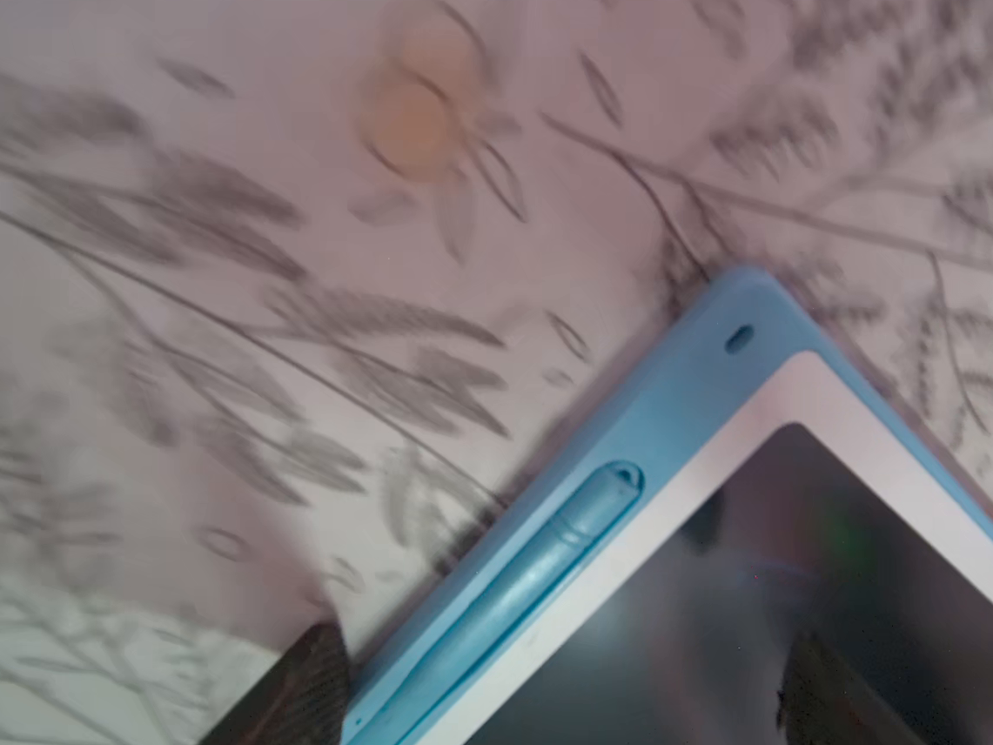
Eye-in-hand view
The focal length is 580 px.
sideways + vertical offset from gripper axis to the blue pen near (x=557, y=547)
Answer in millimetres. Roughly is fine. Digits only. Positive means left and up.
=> 4, 17
